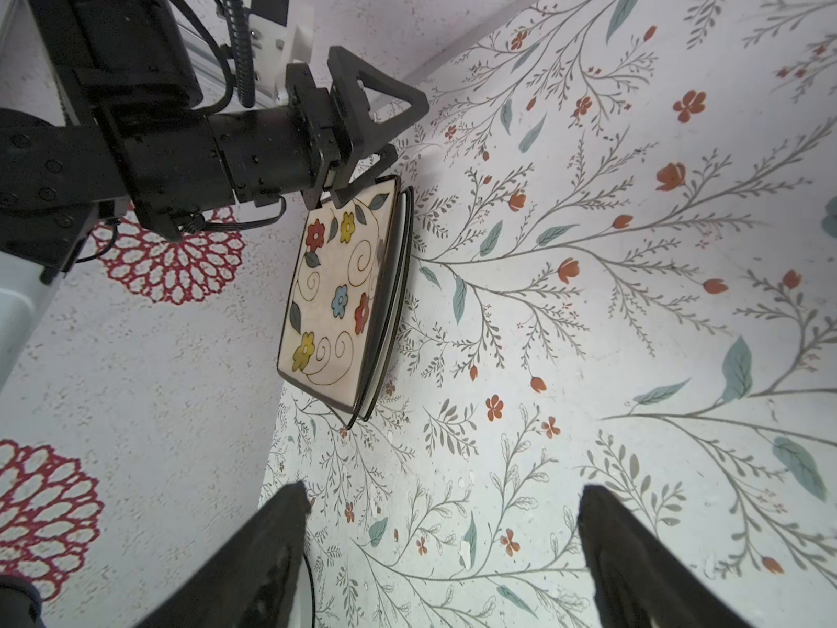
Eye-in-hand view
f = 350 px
In which lateral direction, left or right, does the cream plate at (x=327, y=293) sit relative to the gripper?
Answer: left
find the forward offset of the cream plate at (x=327, y=293) from the fingertips along the gripper's pointing direction
In millimetres, please. Just the number.
Answer: 310
